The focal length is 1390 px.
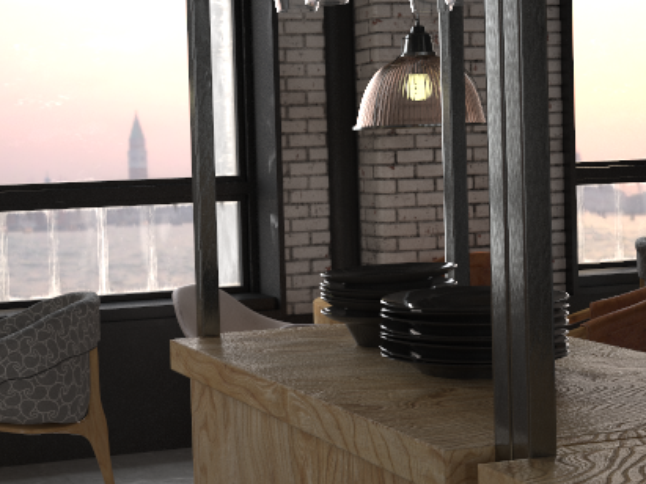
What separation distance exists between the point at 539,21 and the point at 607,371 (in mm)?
819

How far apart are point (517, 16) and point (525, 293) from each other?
329 millimetres

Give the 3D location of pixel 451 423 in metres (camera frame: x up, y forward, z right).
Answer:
(-0.25, 1.92, 0.17)

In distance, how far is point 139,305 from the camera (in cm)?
654

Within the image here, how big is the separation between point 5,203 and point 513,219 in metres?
5.04

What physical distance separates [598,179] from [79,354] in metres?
3.84

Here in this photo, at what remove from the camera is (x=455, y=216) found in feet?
9.98

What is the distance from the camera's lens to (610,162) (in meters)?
7.82

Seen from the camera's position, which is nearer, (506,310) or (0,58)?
(506,310)

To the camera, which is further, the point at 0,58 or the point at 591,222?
the point at 591,222

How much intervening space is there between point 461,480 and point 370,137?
4.99m

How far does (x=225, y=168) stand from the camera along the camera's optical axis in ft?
22.9

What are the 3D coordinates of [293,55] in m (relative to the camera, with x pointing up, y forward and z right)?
(0.91, 6.76, -0.15)

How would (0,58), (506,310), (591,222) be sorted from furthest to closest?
(591,222)
(0,58)
(506,310)

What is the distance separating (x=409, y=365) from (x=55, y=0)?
181 inches

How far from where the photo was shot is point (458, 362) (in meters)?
2.21

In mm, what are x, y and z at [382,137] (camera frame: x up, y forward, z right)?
(493, 6601, 278)

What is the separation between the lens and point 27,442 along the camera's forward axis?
6.30 meters

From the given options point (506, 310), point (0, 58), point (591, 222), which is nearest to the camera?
point (506, 310)

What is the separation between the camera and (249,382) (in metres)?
2.39

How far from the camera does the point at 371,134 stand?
667cm

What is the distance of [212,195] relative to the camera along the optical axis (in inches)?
111
